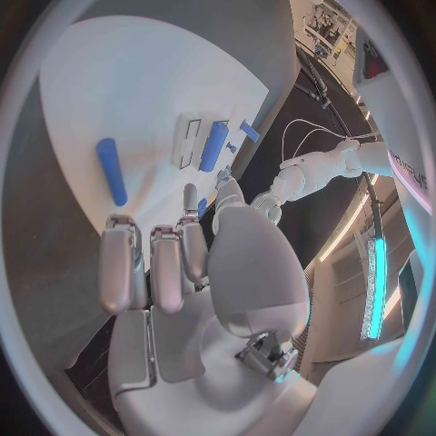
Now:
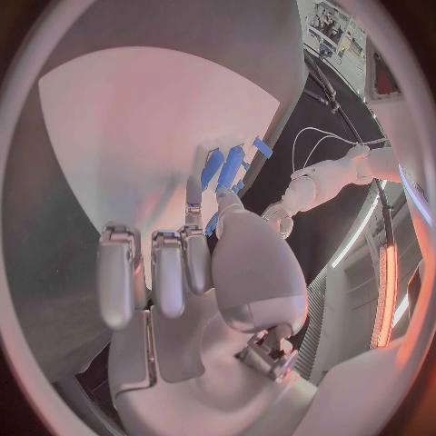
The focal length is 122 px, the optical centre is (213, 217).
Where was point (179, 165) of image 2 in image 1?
[160, 134]
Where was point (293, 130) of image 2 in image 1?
[284, 121]
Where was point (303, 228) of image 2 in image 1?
[291, 218]
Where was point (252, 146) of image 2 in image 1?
[240, 130]
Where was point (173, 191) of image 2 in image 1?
[154, 162]
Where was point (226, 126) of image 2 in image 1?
[210, 102]
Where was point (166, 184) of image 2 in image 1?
[147, 153]
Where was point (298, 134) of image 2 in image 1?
[288, 125]
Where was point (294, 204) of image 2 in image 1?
[283, 194]
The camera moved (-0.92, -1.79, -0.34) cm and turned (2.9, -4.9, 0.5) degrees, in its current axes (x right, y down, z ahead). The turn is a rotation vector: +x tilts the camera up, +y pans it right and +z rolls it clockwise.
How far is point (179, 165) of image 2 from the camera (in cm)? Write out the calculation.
In image 1: (160, 134)
Lens distortion: too large to triangulate
Depth: about 11.2 cm
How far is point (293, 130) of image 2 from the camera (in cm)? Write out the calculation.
In image 1: (284, 121)
Lens distortion: too large to triangulate
Depth: about 52.0 cm
